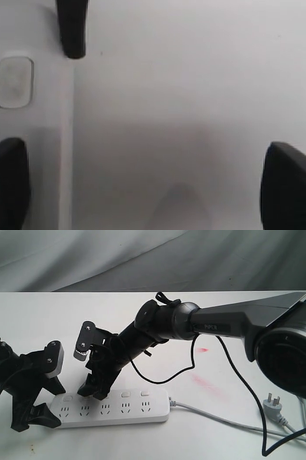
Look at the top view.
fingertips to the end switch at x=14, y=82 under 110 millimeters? yes
